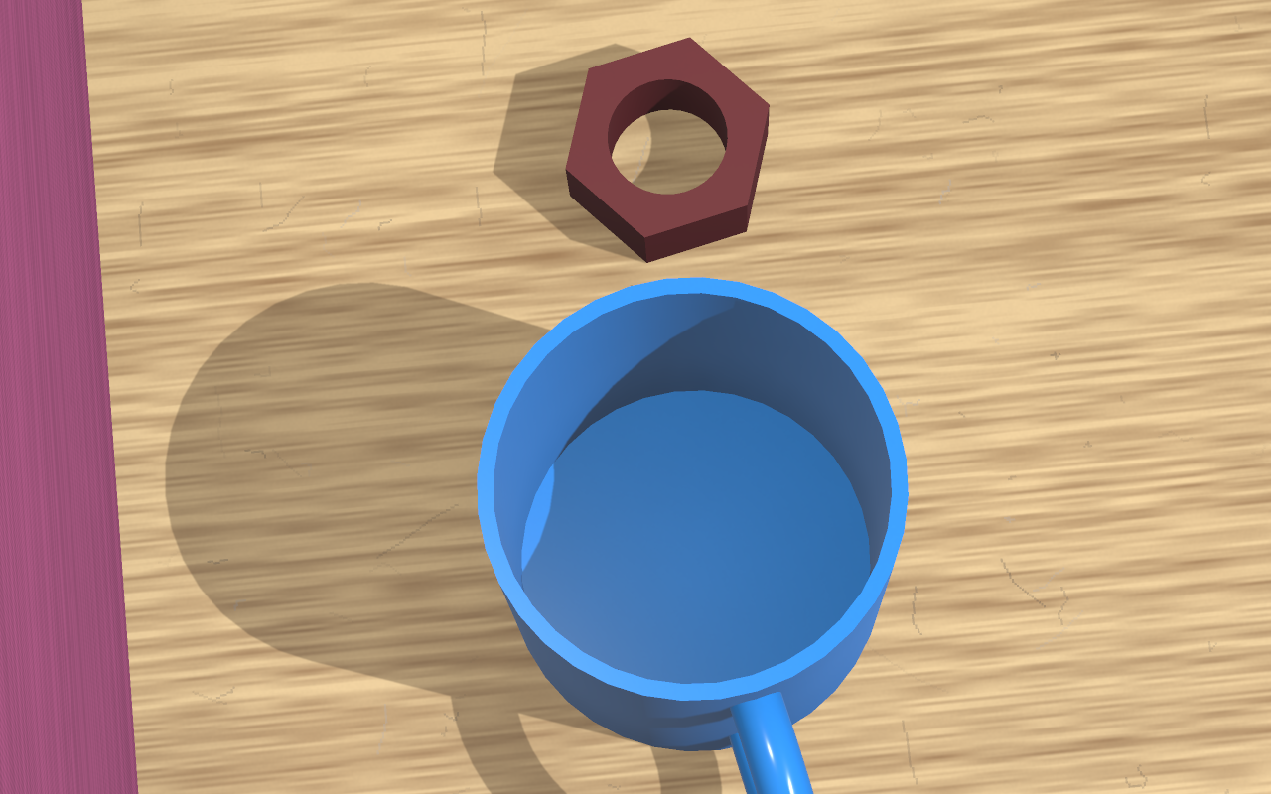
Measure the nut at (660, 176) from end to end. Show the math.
Physical span ≈ 4.7 cm
Edge pixels: (643, 259), (691, 39)
Span in pixels = √((691 - 643)² + (259 - 39)²) = 225 px
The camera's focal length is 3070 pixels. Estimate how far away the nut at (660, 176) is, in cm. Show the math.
Distance from the camera = focal length · physical span / span in pixels = 3070 · 4.7 / 225 = 64.1 cm
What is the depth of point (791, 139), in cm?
65.7
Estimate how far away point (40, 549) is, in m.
0.558
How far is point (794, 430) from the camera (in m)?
0.639
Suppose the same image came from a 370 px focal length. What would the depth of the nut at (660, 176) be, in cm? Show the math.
Distance from the camera = focal length · physical span / span in pixels = 370 · 4.7 / 225 = 7.7 cm
